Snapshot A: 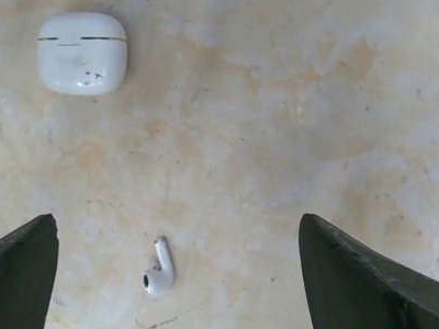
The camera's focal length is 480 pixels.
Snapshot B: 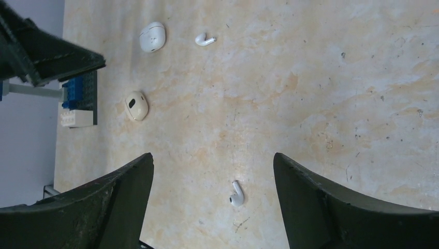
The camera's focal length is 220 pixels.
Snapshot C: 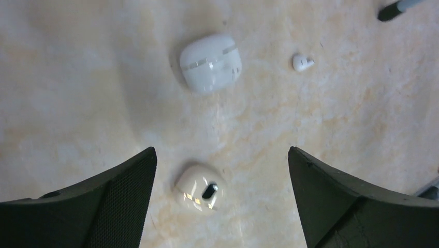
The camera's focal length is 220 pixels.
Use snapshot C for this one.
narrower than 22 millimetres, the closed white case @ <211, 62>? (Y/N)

N.

